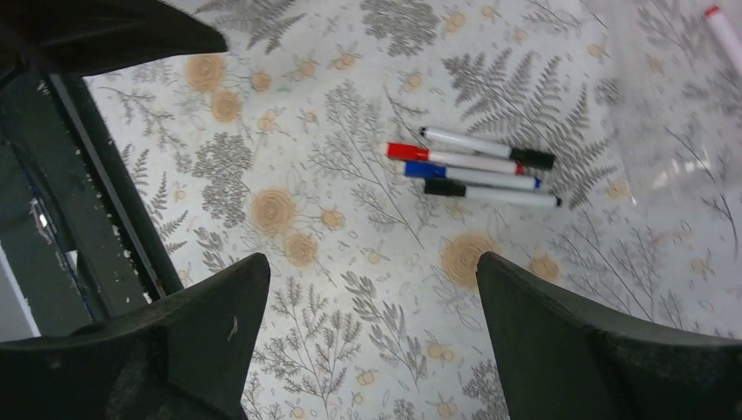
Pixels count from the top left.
Q: Turn the picture a quarter turn counterclockwise: would the red cap seen at [402, 152] be below or above the marker seen at [536, 159]?
a) above
b) below
A: b
Q: Suppose the robot spins its wrist half a turn around the camera's viewing axis. Would the red cap seen at [402, 152] then appear left or right of the marker seen at [536, 159]?
a) left
b) right
A: b
